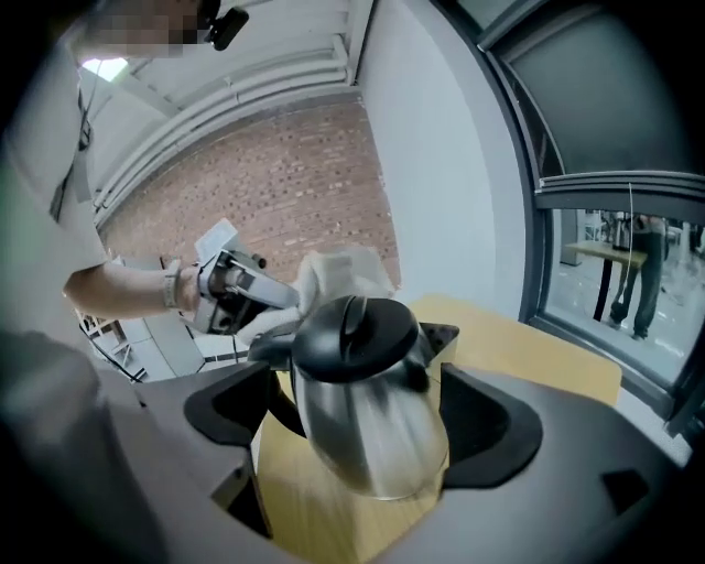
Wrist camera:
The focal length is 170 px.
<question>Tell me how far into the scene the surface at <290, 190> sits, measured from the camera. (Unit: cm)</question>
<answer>The estimated depth of the surface at <290, 190> from the camera is 137.5cm.</answer>
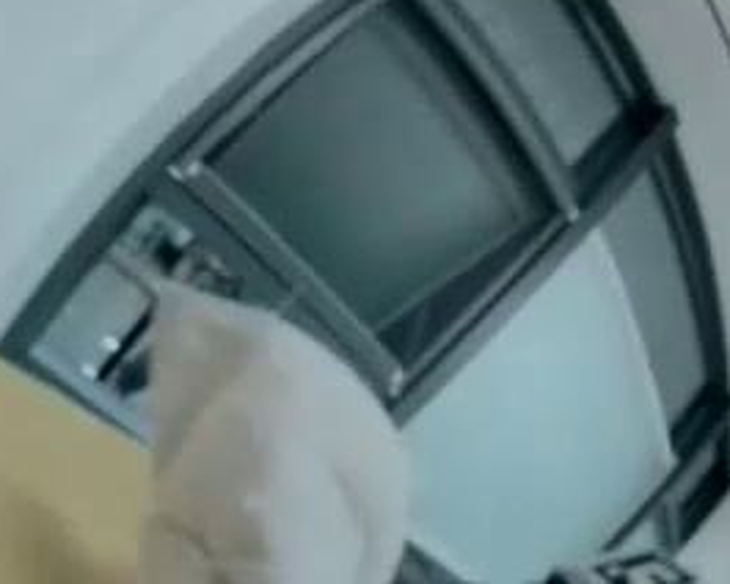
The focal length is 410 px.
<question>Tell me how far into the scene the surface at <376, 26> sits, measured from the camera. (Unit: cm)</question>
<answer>The estimated depth of the surface at <376, 26> from the camera is 116.2cm.</answer>
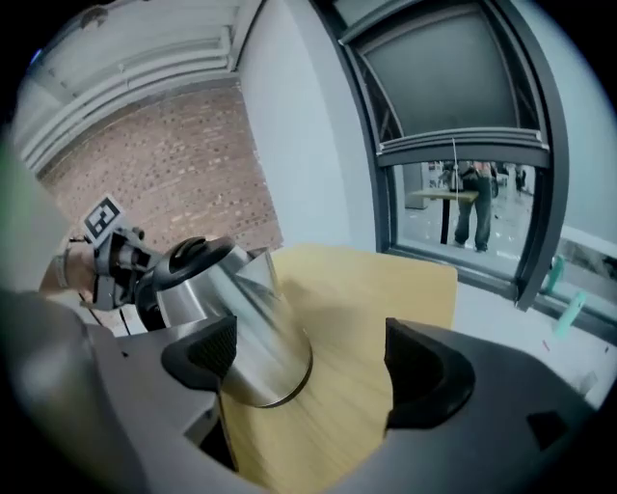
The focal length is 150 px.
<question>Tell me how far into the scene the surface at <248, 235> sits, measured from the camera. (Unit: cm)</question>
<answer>The estimated depth of the surface at <248, 235> from the camera is 157.2cm.</answer>
